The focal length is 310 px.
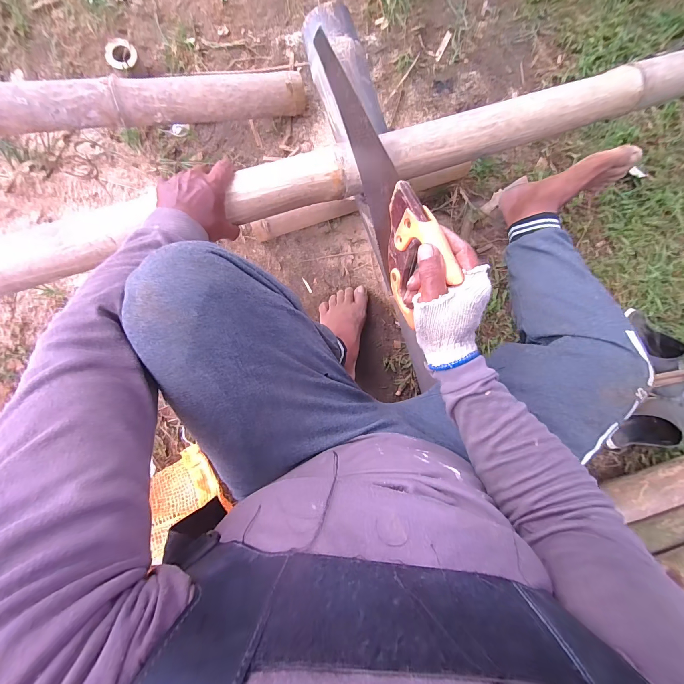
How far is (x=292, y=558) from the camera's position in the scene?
0.623ft

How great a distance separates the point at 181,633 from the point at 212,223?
43.2cm

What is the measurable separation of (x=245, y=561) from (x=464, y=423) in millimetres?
255

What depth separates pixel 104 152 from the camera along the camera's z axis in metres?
0.683

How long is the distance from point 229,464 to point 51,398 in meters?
0.165

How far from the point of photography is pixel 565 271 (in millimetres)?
484

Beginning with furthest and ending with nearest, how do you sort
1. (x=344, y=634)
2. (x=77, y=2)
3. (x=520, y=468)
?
(x=77, y=2) > (x=520, y=468) > (x=344, y=634)

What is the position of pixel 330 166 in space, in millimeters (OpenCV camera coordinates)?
(-18, -270, 472)

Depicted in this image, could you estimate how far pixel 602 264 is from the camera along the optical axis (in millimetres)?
743

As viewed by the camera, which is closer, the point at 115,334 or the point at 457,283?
the point at 115,334

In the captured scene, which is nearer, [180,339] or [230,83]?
[180,339]

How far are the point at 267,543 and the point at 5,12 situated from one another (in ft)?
4.036

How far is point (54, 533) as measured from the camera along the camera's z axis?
152 mm

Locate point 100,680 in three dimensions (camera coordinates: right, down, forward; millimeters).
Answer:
(-91, 128, 116)

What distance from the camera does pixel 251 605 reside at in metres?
0.158

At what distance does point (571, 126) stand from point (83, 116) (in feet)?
2.958

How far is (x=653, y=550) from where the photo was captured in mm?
682

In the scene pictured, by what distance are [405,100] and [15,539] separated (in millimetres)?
946

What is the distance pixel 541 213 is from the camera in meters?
0.600

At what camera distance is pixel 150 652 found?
130 millimetres

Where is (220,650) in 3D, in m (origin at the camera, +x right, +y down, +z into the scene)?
(-0.054, 0.137, 0.136)

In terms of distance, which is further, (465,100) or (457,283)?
(465,100)

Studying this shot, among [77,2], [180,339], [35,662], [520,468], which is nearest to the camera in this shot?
[35,662]
